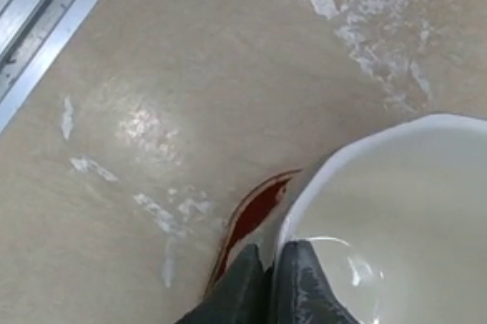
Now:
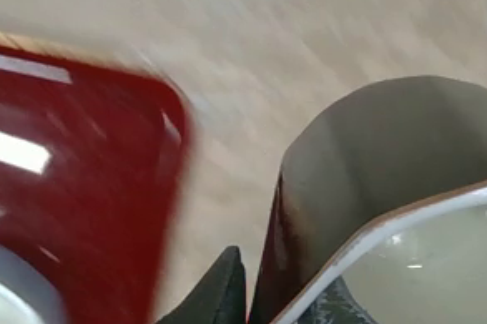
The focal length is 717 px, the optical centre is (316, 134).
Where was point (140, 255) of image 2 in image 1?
out of view
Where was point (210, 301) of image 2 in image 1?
on the gripper
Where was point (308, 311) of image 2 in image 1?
on the gripper
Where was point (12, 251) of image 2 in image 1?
out of view
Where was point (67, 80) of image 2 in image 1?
out of view
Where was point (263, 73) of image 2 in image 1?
out of view
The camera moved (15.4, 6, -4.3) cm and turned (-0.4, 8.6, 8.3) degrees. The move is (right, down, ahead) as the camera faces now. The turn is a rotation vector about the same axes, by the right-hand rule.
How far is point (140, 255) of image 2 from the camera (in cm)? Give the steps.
Match in image 1: out of view, so can't triangulate
Depth by eye ≈ 33.3 cm
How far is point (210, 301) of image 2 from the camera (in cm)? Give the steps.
Match in image 1: it moves with the camera, so can't triangulate
Depth by eye ≈ 10.9 cm
